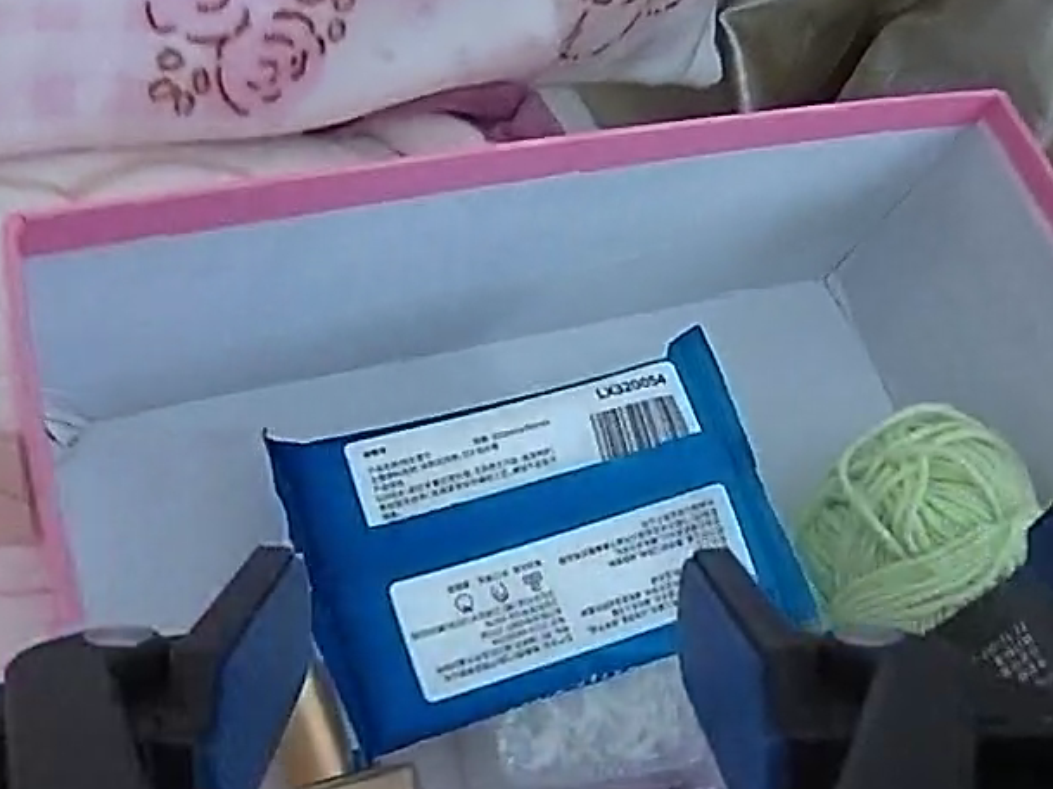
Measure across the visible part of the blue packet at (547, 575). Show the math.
Actual size ~ 7.4 cm
Opposite edges: (488, 404), (585, 684)
Size in the image = sqrt((585 - 488)**2 + (684 - 404)**2) = 296 px
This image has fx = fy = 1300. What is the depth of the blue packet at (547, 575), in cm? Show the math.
Depth = focal length * actual size / size in the image = 1300 * 7.4 / 296 = 32.5 cm
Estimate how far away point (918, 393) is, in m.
0.419
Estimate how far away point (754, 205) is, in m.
0.374
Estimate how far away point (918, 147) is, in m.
0.380
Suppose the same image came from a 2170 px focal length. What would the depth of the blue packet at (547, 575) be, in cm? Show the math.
Depth = focal length * actual size / size in the image = 2170 * 7.4 / 296 = 54.2 cm
